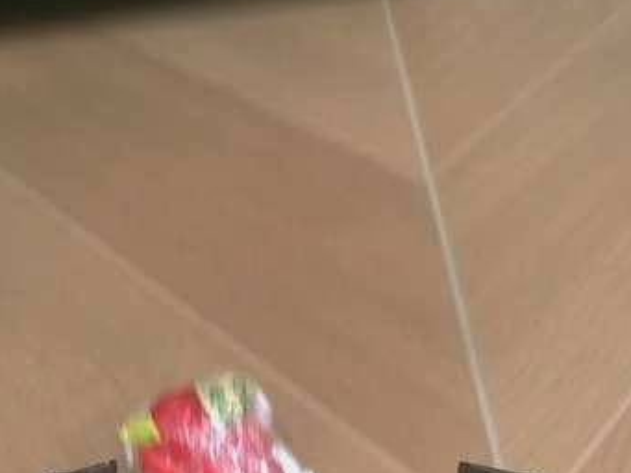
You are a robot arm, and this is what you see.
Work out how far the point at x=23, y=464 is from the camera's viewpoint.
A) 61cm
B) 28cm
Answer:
B) 28cm
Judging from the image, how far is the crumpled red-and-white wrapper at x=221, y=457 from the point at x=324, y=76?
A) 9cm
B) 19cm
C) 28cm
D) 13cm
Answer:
C) 28cm
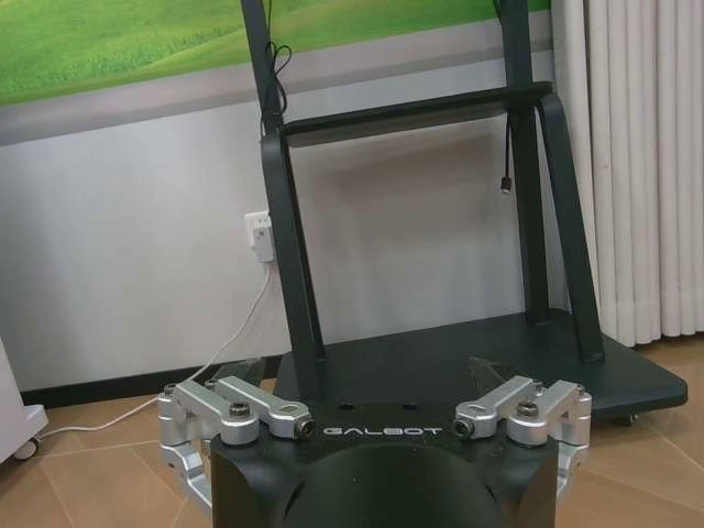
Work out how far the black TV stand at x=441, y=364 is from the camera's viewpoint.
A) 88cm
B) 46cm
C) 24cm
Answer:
A) 88cm
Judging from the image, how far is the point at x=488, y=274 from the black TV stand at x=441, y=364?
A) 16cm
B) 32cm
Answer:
B) 32cm
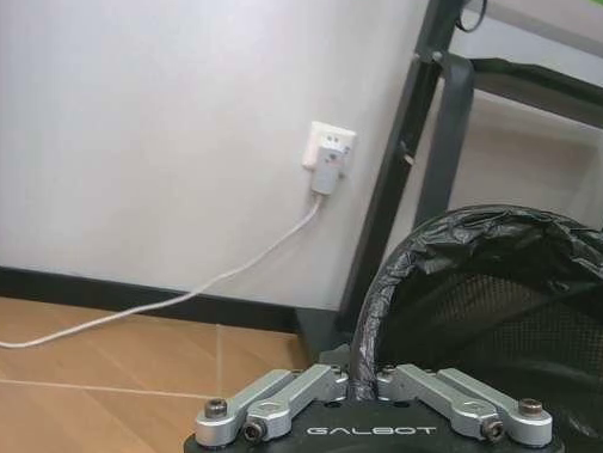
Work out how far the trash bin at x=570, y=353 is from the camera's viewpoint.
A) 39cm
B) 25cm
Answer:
B) 25cm
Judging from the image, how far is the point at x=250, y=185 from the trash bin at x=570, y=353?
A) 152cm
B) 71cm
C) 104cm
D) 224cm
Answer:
B) 71cm
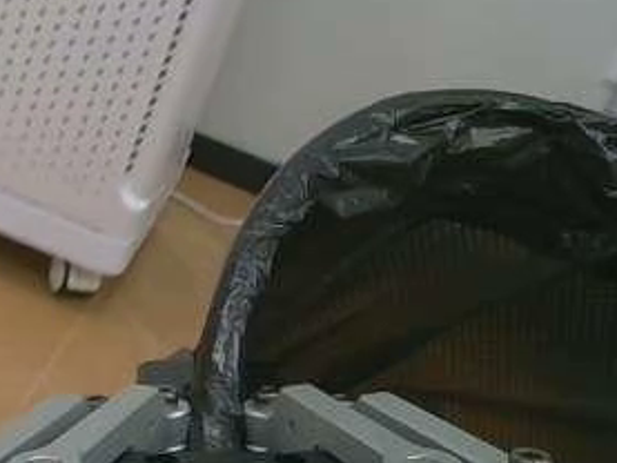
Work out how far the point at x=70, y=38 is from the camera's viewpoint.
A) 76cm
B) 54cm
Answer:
A) 76cm
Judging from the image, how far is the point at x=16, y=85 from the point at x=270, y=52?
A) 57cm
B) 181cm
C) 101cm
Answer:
A) 57cm
